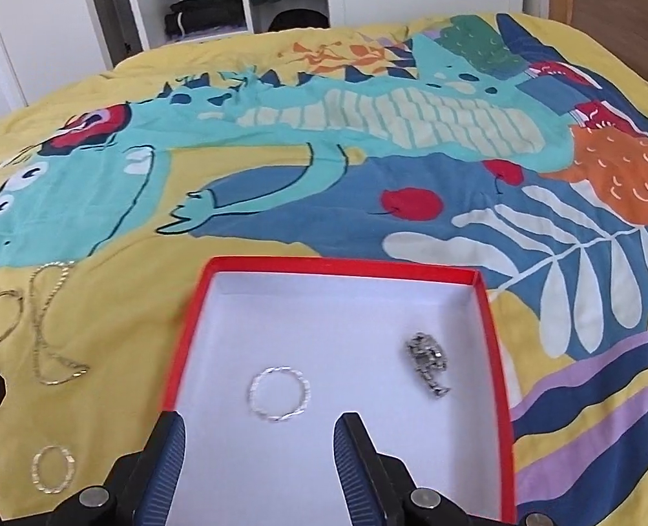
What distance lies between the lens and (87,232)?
1.282 feet

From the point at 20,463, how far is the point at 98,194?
347 millimetres

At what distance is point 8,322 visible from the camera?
1.002ft

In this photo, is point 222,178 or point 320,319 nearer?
point 320,319

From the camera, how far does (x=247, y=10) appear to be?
1232 millimetres

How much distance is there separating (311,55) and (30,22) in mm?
1656

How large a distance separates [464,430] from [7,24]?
2.499 m

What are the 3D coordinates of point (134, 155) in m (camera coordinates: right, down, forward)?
(-0.264, -0.164, 0.514)

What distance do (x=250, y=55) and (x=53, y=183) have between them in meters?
0.570

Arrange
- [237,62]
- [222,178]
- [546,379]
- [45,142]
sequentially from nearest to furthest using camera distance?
[546,379], [222,178], [45,142], [237,62]

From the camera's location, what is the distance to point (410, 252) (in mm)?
342

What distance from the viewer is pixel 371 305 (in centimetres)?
30.4

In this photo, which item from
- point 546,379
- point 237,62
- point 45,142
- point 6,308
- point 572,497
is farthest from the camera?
point 237,62

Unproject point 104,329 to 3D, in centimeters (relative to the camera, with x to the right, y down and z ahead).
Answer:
(-18.4, 5.3, 29.5)

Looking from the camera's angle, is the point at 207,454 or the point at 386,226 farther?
the point at 386,226

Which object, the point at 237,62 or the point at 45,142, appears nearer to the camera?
the point at 45,142

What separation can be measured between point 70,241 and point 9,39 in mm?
2120

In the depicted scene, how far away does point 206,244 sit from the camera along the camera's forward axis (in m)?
0.359

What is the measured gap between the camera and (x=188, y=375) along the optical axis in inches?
9.60

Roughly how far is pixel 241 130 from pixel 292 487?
45.0 cm

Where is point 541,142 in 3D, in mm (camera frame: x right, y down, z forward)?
(312, -177, 489)

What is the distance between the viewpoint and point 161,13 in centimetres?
127.2

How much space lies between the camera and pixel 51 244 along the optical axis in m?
0.380
